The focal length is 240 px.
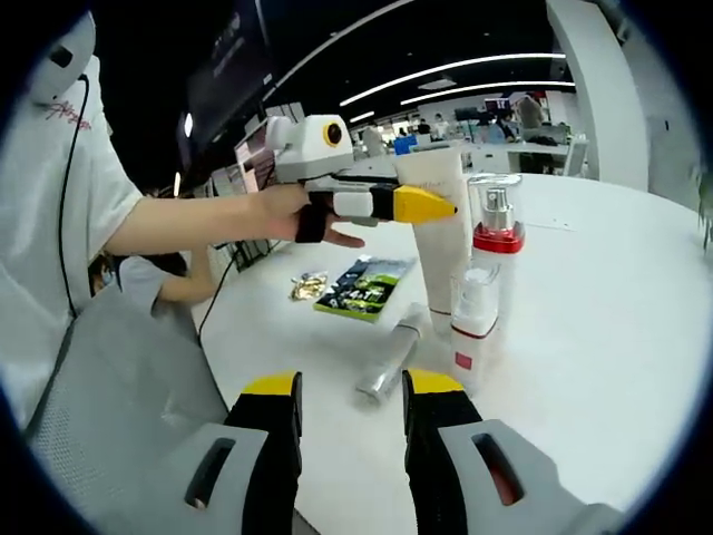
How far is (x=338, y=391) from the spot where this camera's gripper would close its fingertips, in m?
0.118

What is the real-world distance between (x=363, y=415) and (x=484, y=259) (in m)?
0.168

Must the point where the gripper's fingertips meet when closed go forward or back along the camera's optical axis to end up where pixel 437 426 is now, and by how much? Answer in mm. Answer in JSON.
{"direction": "back", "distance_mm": 65}

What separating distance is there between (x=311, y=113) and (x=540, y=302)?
6.367 meters

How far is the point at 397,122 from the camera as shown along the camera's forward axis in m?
5.194

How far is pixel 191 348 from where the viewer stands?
0.343 meters

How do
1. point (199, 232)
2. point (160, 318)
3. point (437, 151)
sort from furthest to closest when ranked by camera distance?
1. point (160, 318)
2. point (199, 232)
3. point (437, 151)

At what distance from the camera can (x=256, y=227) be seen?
23.7 cm

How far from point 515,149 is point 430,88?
182.95 inches

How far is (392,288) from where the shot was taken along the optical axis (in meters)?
0.348

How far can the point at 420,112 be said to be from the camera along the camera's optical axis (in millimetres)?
4996

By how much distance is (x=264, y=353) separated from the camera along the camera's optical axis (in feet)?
0.983

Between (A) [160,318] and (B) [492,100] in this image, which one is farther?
(B) [492,100]

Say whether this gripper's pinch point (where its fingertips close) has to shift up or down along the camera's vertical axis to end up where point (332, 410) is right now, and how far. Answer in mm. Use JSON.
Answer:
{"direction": "down", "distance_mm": 82}

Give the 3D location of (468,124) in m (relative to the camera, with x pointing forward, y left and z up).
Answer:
(4.491, -2.859, 3.556)

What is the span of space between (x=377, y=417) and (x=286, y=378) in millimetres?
131

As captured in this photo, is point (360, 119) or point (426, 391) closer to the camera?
point (426, 391)

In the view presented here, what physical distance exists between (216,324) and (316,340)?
0.822 ft

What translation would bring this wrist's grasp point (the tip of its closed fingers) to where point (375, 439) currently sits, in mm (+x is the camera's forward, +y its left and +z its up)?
(34, -9, -89)

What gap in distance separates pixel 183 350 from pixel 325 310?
28.2cm

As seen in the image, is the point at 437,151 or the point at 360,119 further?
the point at 360,119

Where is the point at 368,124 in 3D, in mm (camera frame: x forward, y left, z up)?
(5277, -414, 3736)

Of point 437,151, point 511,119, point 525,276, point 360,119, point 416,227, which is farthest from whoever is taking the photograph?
point 360,119

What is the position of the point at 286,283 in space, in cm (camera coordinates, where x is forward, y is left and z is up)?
(47.4, 13.5, -3.1)

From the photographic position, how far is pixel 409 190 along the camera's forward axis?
6.90 inches

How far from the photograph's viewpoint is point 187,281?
519 mm

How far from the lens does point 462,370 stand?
0.504ft
